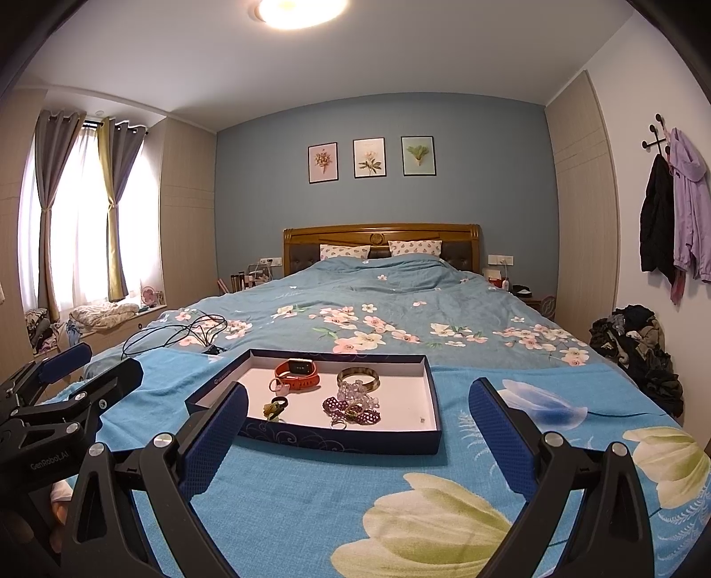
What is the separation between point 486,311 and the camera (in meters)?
1.07

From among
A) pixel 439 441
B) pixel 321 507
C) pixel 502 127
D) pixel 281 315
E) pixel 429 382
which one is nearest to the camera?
pixel 321 507

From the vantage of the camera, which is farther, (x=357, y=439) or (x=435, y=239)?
(x=435, y=239)

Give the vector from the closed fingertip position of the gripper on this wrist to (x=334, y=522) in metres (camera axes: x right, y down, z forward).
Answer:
(-0.018, 0.132, 0.036)

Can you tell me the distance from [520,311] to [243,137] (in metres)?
3.08

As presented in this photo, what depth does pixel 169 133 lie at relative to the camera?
5.858ft

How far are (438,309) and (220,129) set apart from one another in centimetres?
314.5

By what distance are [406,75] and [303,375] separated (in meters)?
2.52

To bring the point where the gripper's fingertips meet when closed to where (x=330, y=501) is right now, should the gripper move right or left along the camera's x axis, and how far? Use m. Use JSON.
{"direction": "left", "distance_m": 0.023}

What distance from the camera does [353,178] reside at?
2324 mm

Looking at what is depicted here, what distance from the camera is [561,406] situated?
0.27 meters

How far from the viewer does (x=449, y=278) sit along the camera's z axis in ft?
5.96

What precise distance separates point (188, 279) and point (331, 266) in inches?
61.14

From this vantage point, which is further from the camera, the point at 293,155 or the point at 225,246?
the point at 225,246

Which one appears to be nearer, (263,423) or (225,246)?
(263,423)

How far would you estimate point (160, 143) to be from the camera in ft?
5.79

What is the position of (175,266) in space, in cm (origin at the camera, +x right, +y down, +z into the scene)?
(-176.7, -40.9, 221.9)

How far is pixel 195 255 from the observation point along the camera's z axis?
98.07 inches

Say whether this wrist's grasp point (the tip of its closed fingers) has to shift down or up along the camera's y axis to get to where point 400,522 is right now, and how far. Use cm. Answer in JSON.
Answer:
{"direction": "down", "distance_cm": 13.1}

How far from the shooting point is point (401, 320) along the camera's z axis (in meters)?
0.98

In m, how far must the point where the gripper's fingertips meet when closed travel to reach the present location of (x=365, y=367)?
0.30

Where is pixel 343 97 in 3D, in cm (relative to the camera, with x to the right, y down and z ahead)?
(-13.6, -208.5, 211.6)

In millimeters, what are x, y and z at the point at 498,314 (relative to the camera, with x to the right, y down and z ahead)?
(589, 25, 1028)

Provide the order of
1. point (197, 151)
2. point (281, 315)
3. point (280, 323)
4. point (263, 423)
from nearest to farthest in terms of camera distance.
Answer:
point (263, 423), point (280, 323), point (281, 315), point (197, 151)

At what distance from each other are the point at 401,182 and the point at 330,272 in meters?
1.07

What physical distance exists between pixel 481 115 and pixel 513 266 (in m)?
1.48

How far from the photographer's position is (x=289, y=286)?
162.5 centimetres
